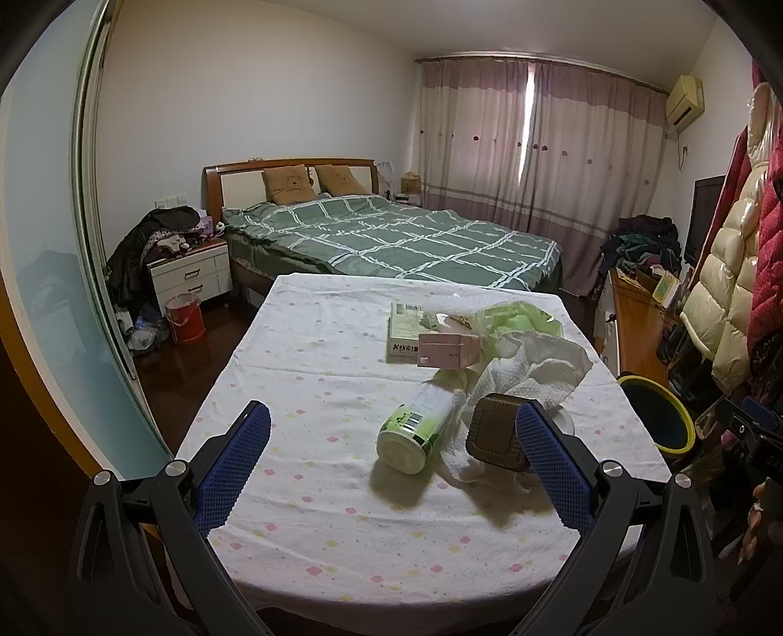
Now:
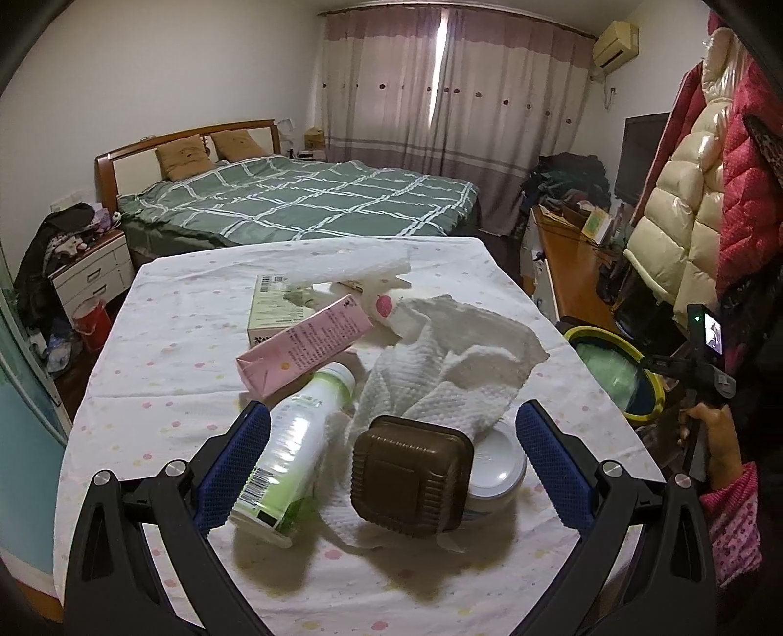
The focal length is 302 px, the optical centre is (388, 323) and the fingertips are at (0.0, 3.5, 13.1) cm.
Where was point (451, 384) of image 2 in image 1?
[533, 380]
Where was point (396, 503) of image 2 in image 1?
[496, 441]
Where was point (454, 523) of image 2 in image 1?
[526, 466]
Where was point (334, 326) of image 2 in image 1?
[460, 343]
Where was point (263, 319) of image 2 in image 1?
[401, 333]
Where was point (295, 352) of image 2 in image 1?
[434, 355]
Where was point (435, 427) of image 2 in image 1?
[524, 399]
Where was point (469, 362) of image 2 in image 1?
[544, 368]
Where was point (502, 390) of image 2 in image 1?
[564, 386]
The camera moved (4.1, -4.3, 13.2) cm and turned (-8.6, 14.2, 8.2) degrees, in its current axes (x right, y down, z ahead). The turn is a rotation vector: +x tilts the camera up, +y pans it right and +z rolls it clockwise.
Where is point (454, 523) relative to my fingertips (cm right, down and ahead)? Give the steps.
Match in image 1: (526, 466)
Lens distortion: too large to triangulate
Estimated depth ≈ 14.3 cm
Right of the camera ≈ 3.9 cm
Down from the camera ≈ 11.5 cm
Offset = (right, down, depth) - fingertips = (3.9, 11.5, 14.3) - (0.0, 3.5, 13.1) = (3.9, 8.0, 1.2) cm
If I closed now, would that point be between the fingertips? no
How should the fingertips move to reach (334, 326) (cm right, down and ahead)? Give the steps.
Match in image 1: (460, 343)
Lens distortion: small
Corrected for the turn = (460, 343) rotated by (8.6, -14.2, -8.2) degrees = (383, 293)
Parallax in x = 383 - 334 = 49 px
Pixels from centre = 383 - 388 = -5 px
Depth = (focal length * move right - pixels from centre * move ahead) / parallax = (302 * 4.1 - (-5) * 13.2) / 49 = (1238.2 - (-66)) / 49 = 1304.2 / 49 = 26.6 cm
Right of the camera = (x - centre x) * depth / focal length = (334 - 388) * 26.6 / 302 = -4.8 cm
Down from the camera = (y - centre y) * depth / focal length = (326 - 323) * 26.6 / 302 = 0.3 cm
Offset = (right, down, depth) - fingertips = (-4.8, 0.3, 26.6) - (0.0, 3.5, 13.1) = (-4.8, -3.2, 13.5) cm
If I closed now, would that point be between the fingertips? no
